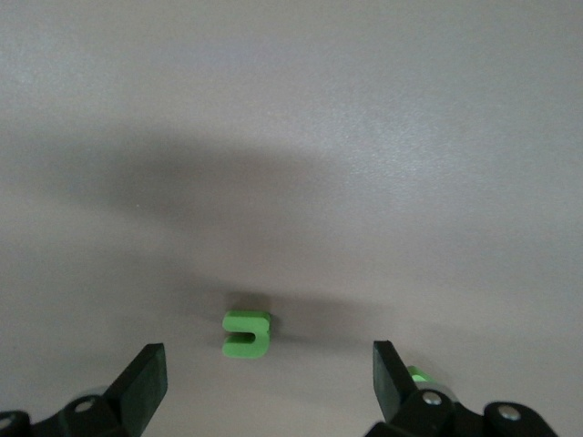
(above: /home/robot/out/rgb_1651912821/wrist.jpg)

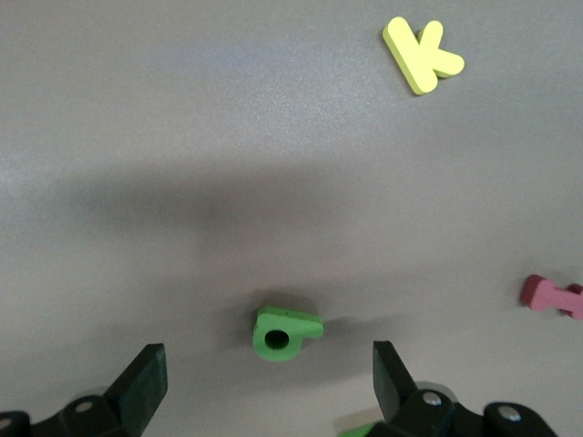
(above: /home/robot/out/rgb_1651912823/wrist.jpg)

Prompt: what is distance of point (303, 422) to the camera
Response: 18.5 centimeters

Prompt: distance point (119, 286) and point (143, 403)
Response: 5.8 centimeters

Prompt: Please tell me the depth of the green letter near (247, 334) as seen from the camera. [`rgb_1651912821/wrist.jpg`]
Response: 18.9 centimeters

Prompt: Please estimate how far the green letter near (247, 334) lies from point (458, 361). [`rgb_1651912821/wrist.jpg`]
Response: 11.8 centimeters

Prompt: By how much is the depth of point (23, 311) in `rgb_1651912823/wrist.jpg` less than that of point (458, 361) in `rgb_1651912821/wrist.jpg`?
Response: 3.2 centimeters

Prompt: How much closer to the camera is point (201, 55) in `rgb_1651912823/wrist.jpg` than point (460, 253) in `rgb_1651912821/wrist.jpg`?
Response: 3.7 centimeters

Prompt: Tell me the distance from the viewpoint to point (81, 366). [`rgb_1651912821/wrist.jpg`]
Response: 18.9 centimeters

